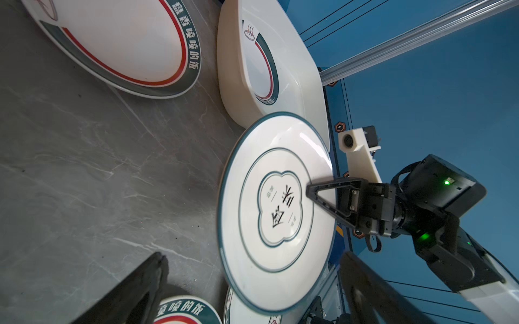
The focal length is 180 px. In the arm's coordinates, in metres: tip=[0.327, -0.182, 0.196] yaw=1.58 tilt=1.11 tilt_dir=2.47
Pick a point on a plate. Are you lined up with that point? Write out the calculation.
Plate: pixel (132, 41)
Going straight down, the gripper lands at: (121, 241)
Offset right in the image ≈ -0.032 m (as if seen from straight overhead; perspective puts the point's pixel right of the landing spot)
Offset up in the image ≈ 0.237 m
Image right, in the arm's axes = (cos(yaw), sin(yaw)) = (cos(1.58), sin(1.58)) = (-0.009, 1.000)
Image up, in the arm's axes = (-sin(yaw), cos(yaw)) = (-1.000, -0.009)
Move = offset right × image right + offset up × image up = -0.032 × (-0.009, 1.000) + 0.237 × (-1.000, -0.009) = (-0.237, -0.034) m
Goal = tip + move = (0.327, -0.182) + (-0.237, -0.034) = (0.090, -0.216) m
Distance to move = √((-0.237)² + (-0.034)²) = 0.239 m
Lined up (within 0.02 m)? 0.239 ≥ 0.02, so no
